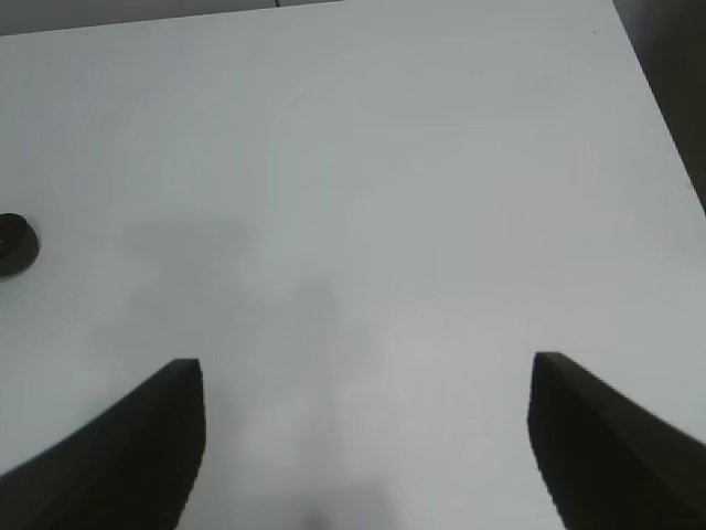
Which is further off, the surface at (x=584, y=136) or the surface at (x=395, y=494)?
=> the surface at (x=584, y=136)
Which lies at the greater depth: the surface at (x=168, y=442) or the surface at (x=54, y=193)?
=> the surface at (x=54, y=193)
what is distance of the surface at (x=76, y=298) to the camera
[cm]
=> around 42.0 centimeters
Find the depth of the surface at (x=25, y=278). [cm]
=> around 43.3 centimeters
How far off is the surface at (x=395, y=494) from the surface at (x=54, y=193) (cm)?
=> around 37.1 centimeters
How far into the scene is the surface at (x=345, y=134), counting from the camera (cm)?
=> around 50.0 centimeters
